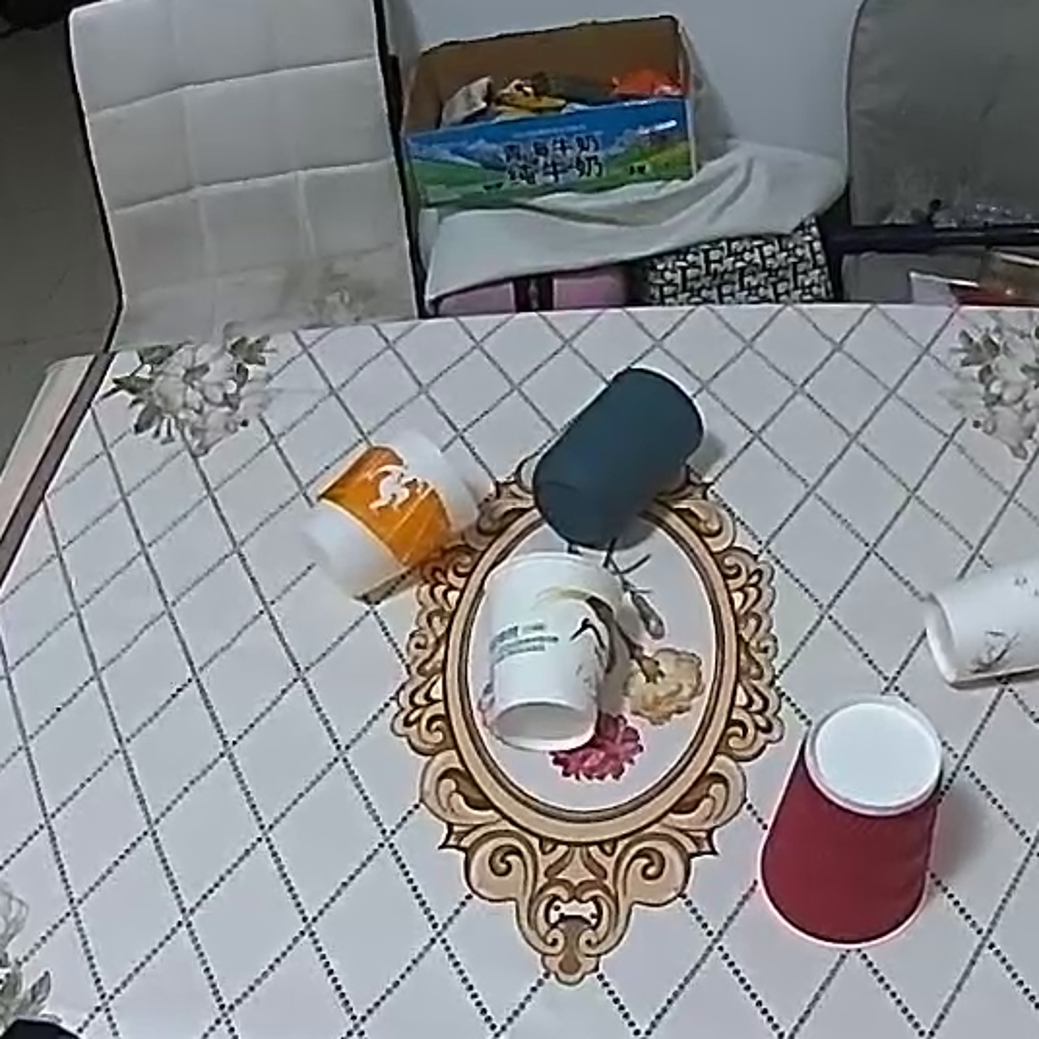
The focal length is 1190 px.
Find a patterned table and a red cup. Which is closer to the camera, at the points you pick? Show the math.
Patterned table: pixel (221, 917), depth ≈ 59.0 cm
Red cup: pixel (857, 824), depth ≈ 50.0 cm
Comparison: 50.0 < 59.0
Closer to the camera: red cup
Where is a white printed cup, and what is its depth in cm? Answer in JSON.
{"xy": [549, 652], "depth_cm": 61.6}
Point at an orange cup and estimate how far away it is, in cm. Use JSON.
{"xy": [384, 514], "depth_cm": 67.8}
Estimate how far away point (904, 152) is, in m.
1.411
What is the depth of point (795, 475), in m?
0.770
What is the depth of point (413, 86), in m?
1.394
